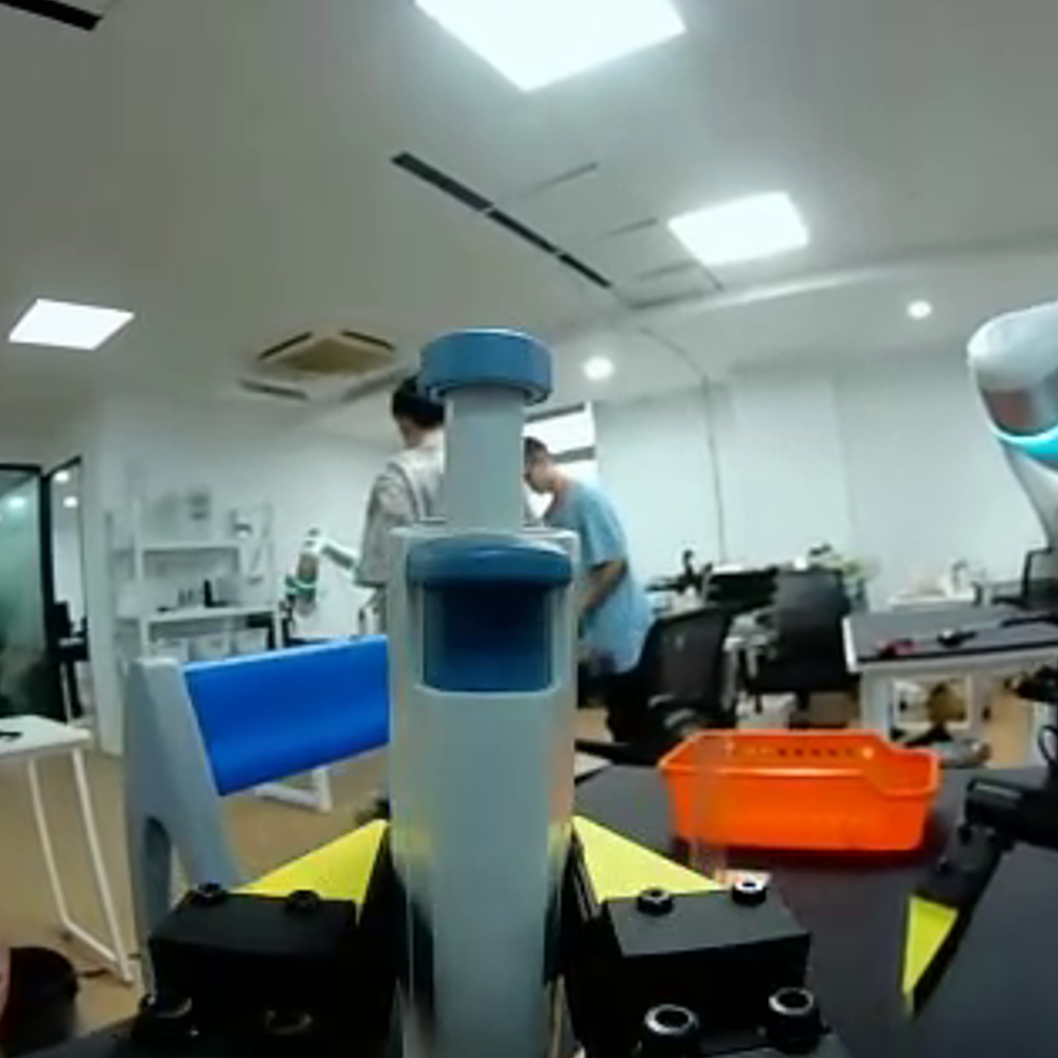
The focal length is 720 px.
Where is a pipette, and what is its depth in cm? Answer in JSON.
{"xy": [481, 834], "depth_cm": 7.1}
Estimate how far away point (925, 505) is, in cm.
453.3
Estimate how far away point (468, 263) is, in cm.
336.1
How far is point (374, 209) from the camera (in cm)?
273.9
